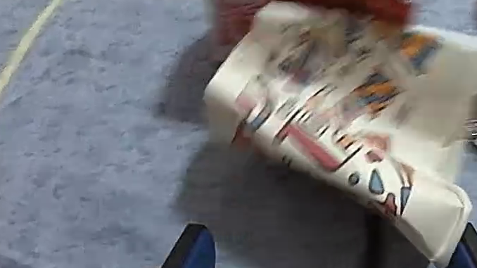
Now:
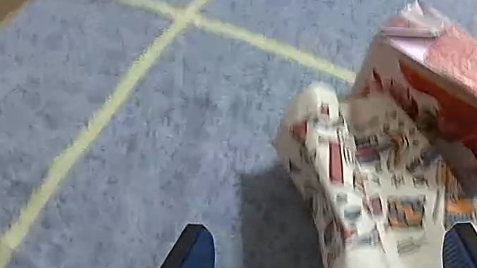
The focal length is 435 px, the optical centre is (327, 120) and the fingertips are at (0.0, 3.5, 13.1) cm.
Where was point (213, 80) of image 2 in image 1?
[90, 31]
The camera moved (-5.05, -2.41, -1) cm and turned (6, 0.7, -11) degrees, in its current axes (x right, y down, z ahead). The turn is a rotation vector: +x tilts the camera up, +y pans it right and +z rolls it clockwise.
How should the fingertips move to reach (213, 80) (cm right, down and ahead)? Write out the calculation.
In image 1: (90, 31)
Lens distortion: too large to triangulate
Estimated depth ≈ 18.4 cm
Right of the camera = (x - centre x) × depth / focal length = (213 - 327) × 18.4 / 435 = -4.8 cm
Down from the camera = (y - centre y) × depth / focal length = (80 - 120) × 18.4 / 435 = -1.7 cm
Offset = (right, down, depth) - fingertips = (-4.8, -1.7, 18.4) - (0.0, 3.5, 13.1) = (-4.8, -5.2, 5.3) cm
Between the fingers? no
